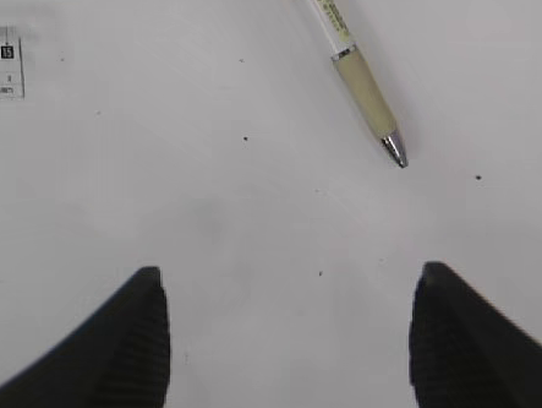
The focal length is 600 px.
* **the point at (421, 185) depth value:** 10.1in
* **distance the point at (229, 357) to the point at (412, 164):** 4.7in
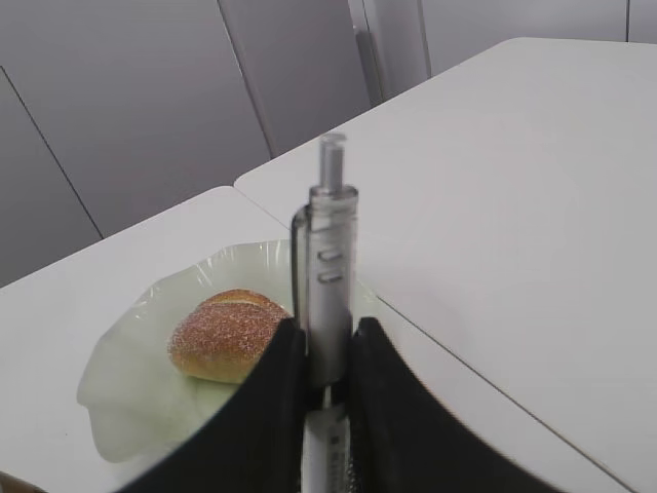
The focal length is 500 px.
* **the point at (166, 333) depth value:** 16.8in
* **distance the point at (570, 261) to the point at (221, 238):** 15.0in
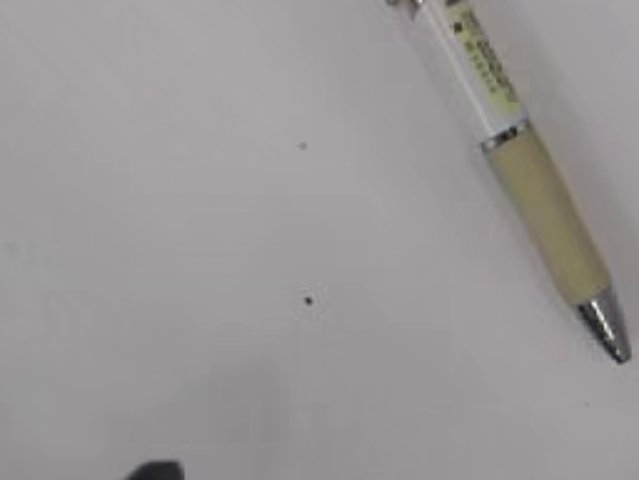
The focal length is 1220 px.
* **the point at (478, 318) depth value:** 10.3in
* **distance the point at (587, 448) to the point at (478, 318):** 1.5in
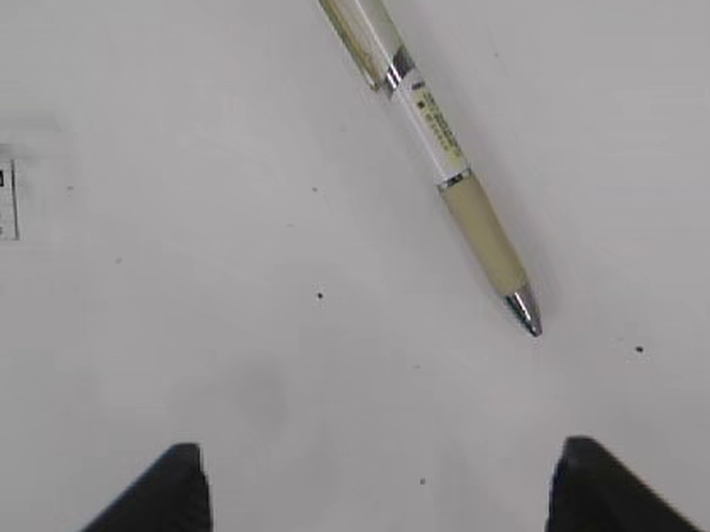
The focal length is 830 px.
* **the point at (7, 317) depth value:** 10.5in
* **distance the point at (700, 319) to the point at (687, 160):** 1.9in
